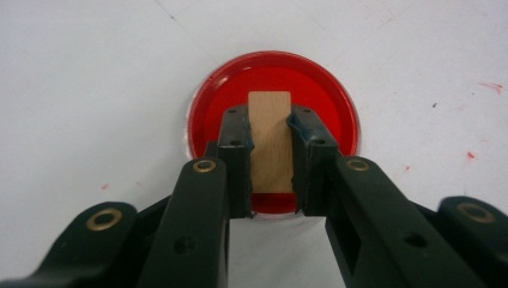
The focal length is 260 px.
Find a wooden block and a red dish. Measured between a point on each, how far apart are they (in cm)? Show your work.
Wooden block: pixel (268, 103), depth ≈ 10.1 cm
Red dish: pixel (267, 70), depth ≈ 12.5 cm
Difference across the image ≈ 2.0 cm
Depth difference = 12.5 - 10.1 = 2.4 cm
Straight-line distance = √(difference across the image² + depth difference²) = √(2.0² + 2.4²) = 3.1 cm
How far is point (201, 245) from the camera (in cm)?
5.1
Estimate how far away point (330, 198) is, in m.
0.083
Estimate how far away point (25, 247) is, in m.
0.112
